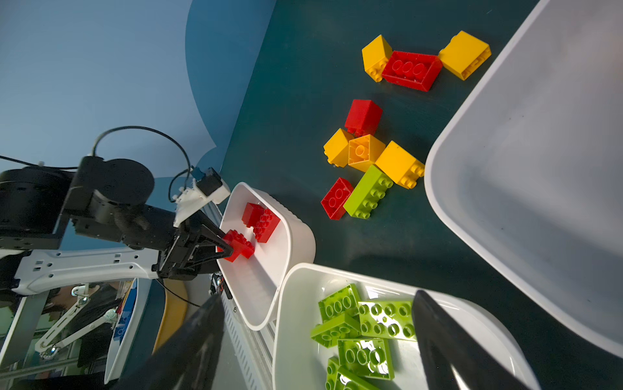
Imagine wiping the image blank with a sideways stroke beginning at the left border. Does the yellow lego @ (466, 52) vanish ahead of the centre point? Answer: no
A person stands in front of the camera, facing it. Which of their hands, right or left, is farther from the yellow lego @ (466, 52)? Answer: right
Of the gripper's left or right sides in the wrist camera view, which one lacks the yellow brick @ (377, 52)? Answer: left
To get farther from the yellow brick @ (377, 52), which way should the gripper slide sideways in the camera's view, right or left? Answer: left
